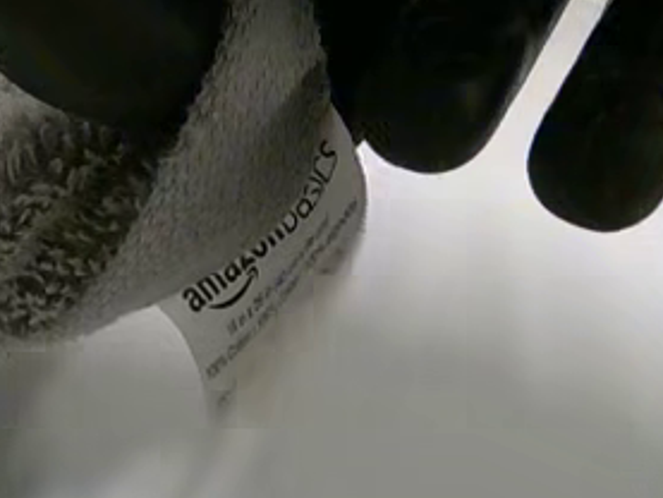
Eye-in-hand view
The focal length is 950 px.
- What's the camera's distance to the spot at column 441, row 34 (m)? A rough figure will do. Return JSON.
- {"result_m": 0.11}
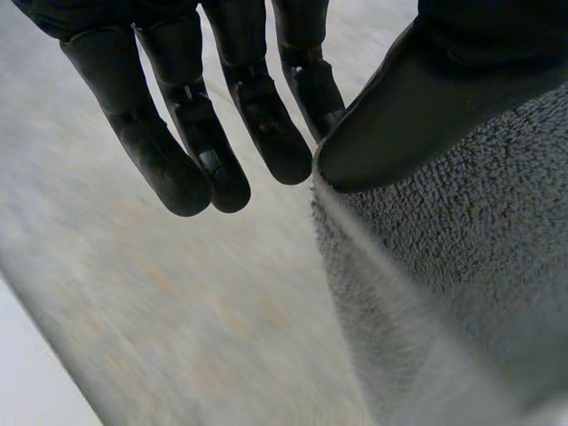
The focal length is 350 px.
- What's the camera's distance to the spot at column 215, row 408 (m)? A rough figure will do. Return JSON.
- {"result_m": 0.55}
